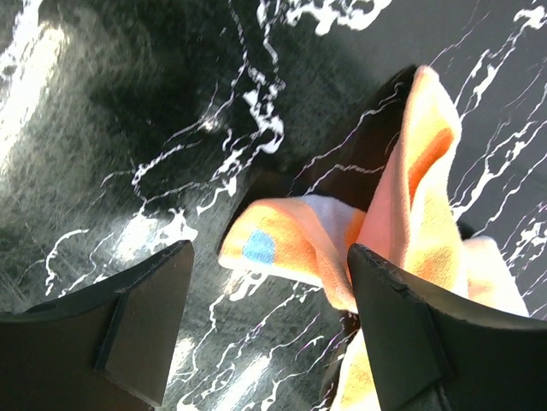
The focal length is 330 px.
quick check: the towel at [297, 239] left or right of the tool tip Right.
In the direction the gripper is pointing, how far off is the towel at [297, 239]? 2.5 cm.
